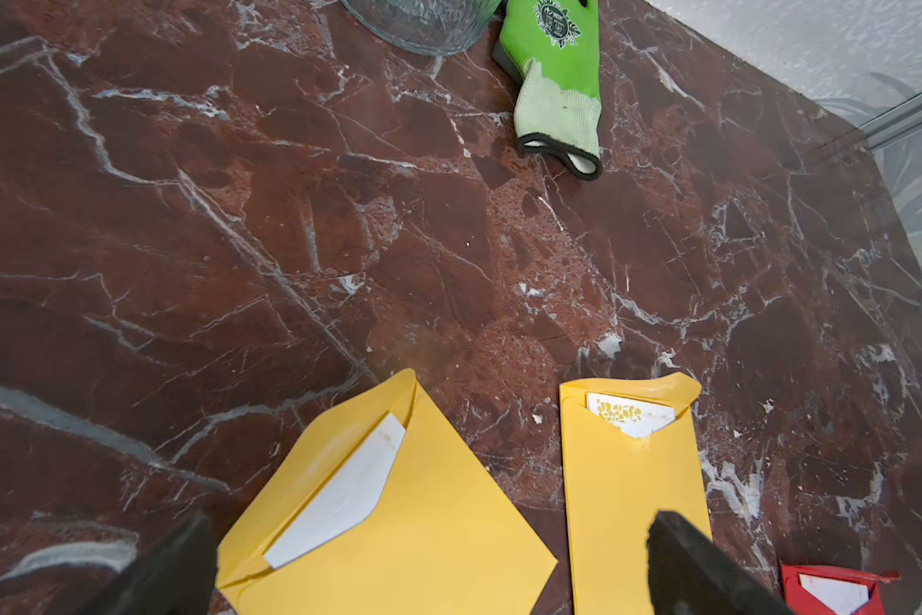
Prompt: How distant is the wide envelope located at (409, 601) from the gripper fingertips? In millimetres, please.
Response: 116 mm.

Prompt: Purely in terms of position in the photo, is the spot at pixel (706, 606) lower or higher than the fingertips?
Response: Lower.

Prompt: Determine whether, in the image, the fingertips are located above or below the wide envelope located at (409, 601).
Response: Above.

